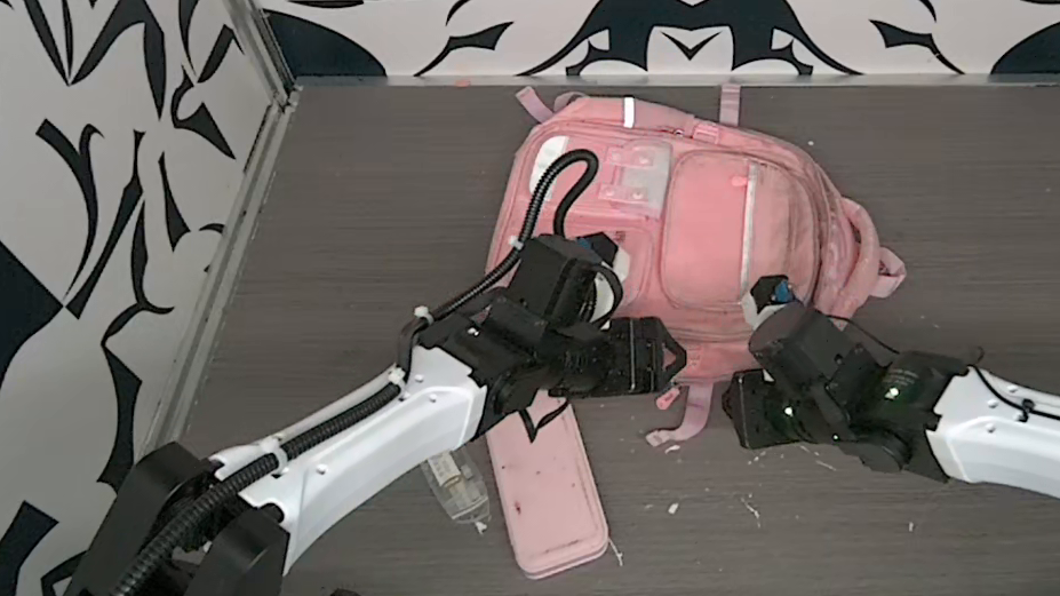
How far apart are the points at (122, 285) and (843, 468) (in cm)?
78.4
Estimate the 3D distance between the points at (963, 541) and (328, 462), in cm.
63.3
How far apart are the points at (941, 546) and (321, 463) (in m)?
0.63
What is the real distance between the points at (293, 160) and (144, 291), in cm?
28.2
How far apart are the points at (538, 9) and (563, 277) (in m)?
0.60
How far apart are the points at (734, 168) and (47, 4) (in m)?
0.73
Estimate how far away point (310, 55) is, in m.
1.25
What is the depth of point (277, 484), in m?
0.46
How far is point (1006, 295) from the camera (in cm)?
103.3
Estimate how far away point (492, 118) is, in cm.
123.6
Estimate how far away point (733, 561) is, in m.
0.83
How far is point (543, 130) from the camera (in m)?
1.11
